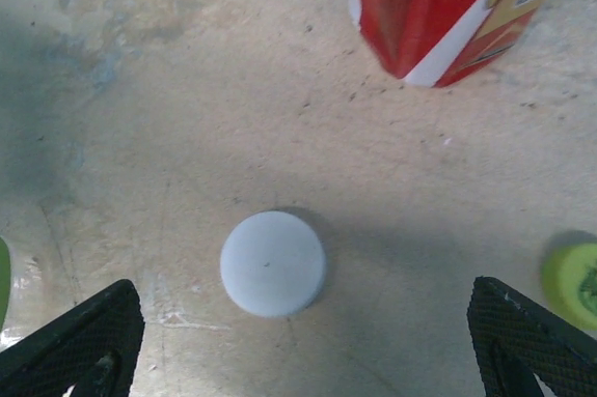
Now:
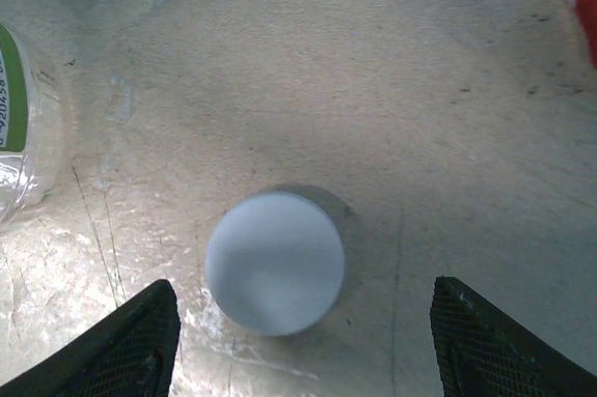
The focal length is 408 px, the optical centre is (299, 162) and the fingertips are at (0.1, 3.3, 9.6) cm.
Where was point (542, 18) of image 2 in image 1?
[349, 52]
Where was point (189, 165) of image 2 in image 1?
[123, 190]
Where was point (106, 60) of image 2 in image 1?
[64, 133]
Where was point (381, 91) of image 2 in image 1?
[249, 117]
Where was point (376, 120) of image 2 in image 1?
[248, 136]
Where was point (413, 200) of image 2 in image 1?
[282, 183]
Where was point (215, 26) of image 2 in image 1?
[135, 98]
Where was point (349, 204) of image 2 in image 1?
[237, 195]
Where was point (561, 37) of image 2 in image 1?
[364, 61]
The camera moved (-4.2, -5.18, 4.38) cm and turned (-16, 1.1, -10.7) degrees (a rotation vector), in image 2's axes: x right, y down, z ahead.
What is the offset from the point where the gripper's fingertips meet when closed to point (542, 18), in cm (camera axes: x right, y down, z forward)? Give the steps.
Match in image 1: (349, 52)
Lens distortion: small
With the camera's turn undone = (349, 52) rotated by (16, -1.1, 10.7) degrees = (380, -70)
Shift in x = 380 - 542 = -162 px
Pixels from centre = 380 - 299 = 81 px
Depth = (focal length * move right - pixels from centre * move ahead) / shift = (408 * (-4.2) - 81 * 4.38) / (-162) = (-1713.6 - 354.78) / (-162) = -2068.38 / (-162) = 12.8 cm
Right of the camera: about 7.8 cm
Down from the camera: about -4.6 cm
Offset = (right, down, depth) - fingertips = (7.8, -4.6, 12.8) - (0.1, 3.3, 9.6) = (7.7, -7.9, 3.2) cm
Would closing now pinch that exact spot? no
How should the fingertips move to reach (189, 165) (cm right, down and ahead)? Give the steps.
Match in image 1: (123, 190)
Lens distortion: small
With the camera's turn undone = (123, 190) rotated by (16, -1.1, 10.7) degrees = (117, 39)
Shift in y = 39 - 165 = -126 px
Pixels from centre = 39 - 162 = -123 px
Depth = (focal length * move down - pixels from centre * move ahead) / shift = (408 * (-5.18) - (-123) * 4.38) / (-126) = (-2113.44 - (-538.74)) / (-126) = -1574.7 / (-126) = 12.5 cm
Right of the camera = (x - centre x) * depth / focal length = (189 - 299) * 12.5 / 408 = -3.4 cm
Down from the camera = (y - centre y) * depth / focal length = (165 - 162) * 12.5 / 408 = 0.1 cm
Offset = (right, down, depth) - fingertips = (-3.4, 0.1, 12.5) - (0.1, 3.3, 9.6) = (-3.5, -3.2, 2.9) cm
Would closing now pinch that exact spot? no
